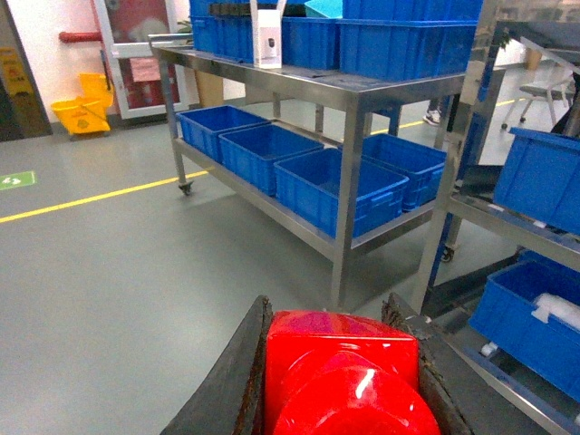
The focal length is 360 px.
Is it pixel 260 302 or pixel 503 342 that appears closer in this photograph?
pixel 260 302

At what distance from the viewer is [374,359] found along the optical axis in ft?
0.251

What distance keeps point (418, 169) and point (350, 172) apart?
29.11 inches

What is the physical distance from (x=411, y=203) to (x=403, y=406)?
1.424 meters

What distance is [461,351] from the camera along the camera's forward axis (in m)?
1.006

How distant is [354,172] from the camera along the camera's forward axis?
1.039 metres

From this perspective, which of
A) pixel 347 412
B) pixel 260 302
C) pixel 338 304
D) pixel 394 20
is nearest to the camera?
pixel 347 412

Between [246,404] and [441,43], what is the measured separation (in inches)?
50.98

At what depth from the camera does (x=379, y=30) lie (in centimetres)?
113.7

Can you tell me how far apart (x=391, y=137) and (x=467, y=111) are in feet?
3.162

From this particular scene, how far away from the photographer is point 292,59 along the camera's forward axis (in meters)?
1.459

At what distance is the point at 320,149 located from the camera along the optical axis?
63.83 inches

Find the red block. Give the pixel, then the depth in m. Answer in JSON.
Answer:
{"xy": [341, 375], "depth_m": 0.067}

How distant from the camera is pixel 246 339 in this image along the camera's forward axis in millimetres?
78

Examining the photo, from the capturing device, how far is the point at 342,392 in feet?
0.208

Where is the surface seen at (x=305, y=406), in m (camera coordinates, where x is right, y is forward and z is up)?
(0.002, 0.064, -0.032)

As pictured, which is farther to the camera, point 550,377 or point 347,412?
point 550,377

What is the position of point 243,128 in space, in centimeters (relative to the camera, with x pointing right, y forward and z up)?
(-26.6, 187.4, 50.4)
